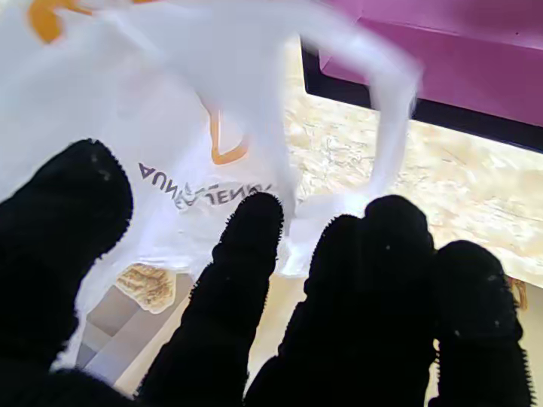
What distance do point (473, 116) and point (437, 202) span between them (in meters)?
0.181

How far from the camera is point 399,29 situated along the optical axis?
254mm

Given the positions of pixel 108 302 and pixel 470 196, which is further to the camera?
pixel 108 302

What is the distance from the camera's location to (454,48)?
0.237m

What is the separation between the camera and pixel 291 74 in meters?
0.340

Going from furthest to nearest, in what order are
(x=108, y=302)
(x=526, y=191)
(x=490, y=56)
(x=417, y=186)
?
(x=108, y=302) → (x=417, y=186) → (x=526, y=191) → (x=490, y=56)

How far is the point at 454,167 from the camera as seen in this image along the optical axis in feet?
1.085

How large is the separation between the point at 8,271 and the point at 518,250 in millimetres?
404

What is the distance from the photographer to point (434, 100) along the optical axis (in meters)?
0.213

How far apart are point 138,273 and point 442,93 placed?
0.363 metres

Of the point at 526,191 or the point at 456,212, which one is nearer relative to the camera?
the point at 526,191

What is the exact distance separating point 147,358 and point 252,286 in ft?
1.126

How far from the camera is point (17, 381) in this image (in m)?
0.050

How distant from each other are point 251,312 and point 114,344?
0.360 meters

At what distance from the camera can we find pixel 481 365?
9.1 cm

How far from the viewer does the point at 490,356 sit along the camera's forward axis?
0.300 feet

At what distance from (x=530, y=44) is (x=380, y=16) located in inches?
3.32

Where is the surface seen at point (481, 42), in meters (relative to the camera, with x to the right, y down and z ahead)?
(0.119, -0.091, 0.238)

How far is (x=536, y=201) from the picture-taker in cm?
31.7

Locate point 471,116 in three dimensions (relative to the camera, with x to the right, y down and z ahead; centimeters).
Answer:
(9.8, -4.3, 20.5)

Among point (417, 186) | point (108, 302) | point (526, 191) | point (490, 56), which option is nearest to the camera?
point (490, 56)

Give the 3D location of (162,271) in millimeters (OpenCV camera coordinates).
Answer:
(-123, 77, 457)

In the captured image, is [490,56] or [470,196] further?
[470,196]
